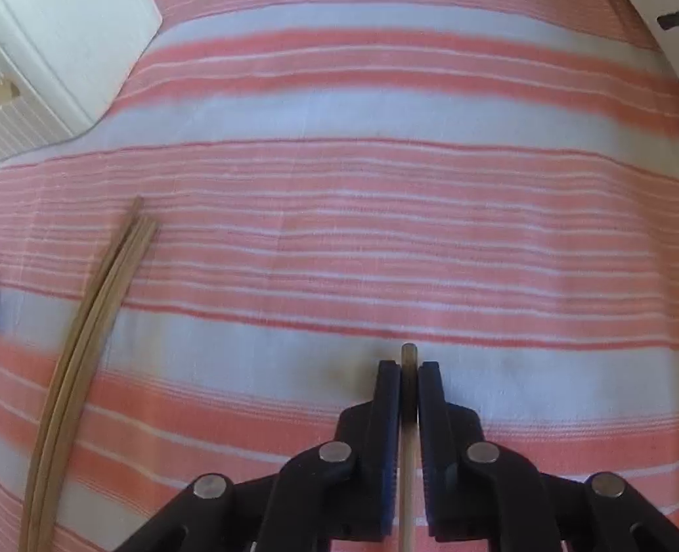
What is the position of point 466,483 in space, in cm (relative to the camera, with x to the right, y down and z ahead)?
(2.3, 4.0, 6.7)

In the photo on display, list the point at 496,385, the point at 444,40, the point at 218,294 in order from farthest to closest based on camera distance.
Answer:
the point at 444,40 → the point at 218,294 → the point at 496,385

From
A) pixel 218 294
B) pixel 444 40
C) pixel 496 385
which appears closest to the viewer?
pixel 496 385

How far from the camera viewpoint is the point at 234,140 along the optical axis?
17.4 cm

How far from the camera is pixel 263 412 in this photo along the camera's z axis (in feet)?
0.428

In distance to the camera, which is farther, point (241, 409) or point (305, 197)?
point (305, 197)

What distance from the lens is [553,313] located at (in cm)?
12.4

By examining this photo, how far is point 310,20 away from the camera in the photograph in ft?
0.652

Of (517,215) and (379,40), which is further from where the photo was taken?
(379,40)

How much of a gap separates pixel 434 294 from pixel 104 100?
22.6 cm

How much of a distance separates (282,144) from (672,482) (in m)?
0.207

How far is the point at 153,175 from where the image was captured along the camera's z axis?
177 millimetres

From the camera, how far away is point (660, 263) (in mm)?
120

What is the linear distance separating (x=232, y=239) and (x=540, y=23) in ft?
0.667

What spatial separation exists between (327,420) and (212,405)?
4.2 cm

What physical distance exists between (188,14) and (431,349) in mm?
269

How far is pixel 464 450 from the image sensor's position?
7.1 cm

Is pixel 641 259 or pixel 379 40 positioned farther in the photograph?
pixel 379 40

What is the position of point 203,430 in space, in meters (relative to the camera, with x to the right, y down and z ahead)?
(-0.050, 0.054, 0.131)

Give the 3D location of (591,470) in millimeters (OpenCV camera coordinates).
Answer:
(80, 66, 102)

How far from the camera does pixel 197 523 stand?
0.183 feet

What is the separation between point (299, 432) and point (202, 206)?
0.099 meters

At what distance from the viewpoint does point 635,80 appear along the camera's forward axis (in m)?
0.154
